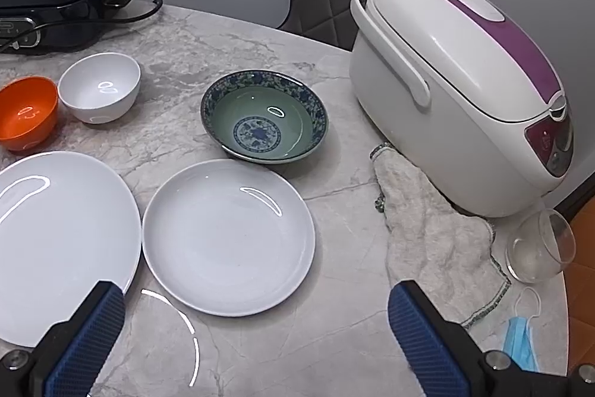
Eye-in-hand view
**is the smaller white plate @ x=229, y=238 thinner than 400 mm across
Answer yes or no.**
Yes

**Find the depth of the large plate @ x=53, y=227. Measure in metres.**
Maybe 0.36 m.

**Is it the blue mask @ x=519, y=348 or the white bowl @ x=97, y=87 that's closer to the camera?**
The blue mask is in front.

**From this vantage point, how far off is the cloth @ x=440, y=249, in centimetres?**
I'd say 37 cm.

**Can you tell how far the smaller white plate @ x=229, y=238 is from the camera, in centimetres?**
I'd estimate 38 cm.

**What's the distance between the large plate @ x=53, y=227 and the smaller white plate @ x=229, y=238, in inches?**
The distance is about 8 in.

